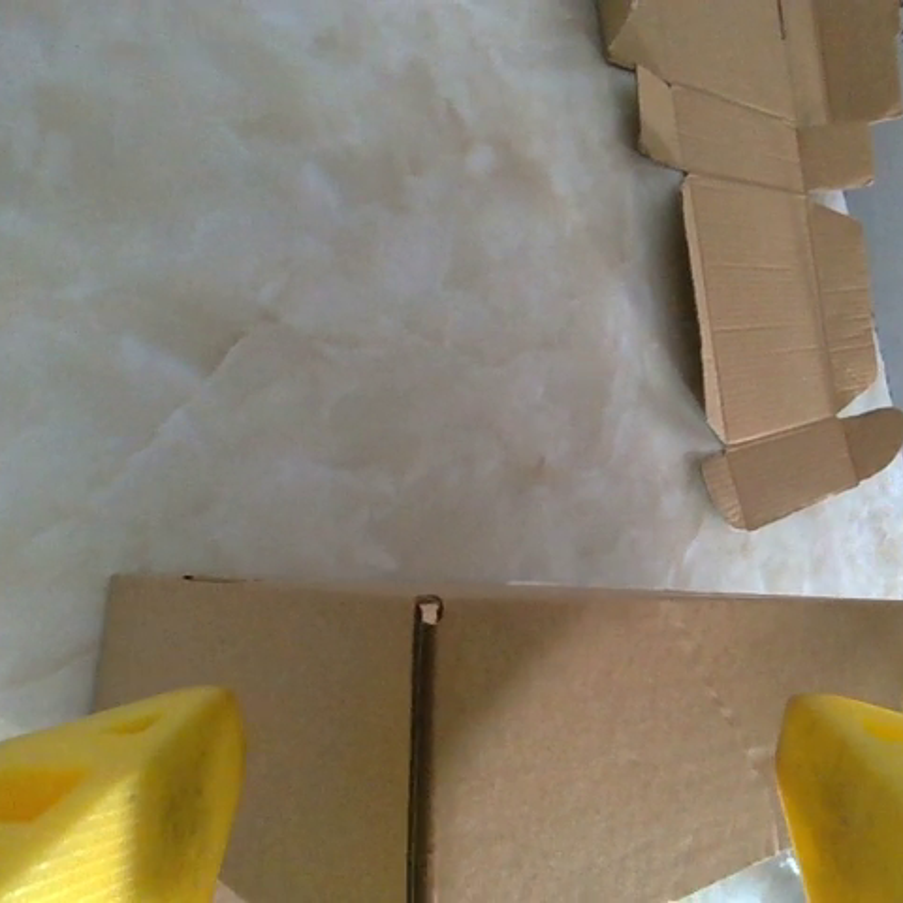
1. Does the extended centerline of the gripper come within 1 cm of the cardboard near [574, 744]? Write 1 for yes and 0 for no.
0
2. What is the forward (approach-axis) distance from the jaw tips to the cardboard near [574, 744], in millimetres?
18 mm
